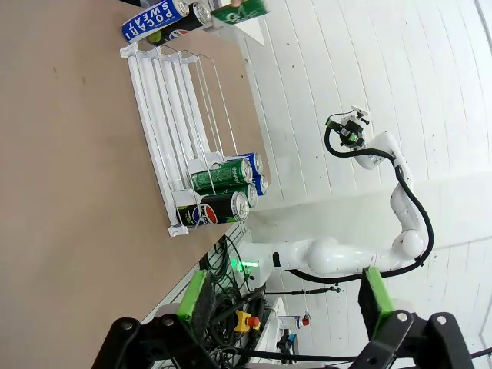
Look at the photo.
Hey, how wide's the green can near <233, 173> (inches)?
Approximately 1.6 inches.
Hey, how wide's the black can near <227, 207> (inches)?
Approximately 2.0 inches.
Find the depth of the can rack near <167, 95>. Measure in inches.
Depth: 22.2 inches.
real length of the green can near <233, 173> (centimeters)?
Roughly 13.0 centimeters at its longest.
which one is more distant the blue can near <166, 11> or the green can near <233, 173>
The green can.
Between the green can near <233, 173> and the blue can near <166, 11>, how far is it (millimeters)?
Best guess: 332 millimeters.
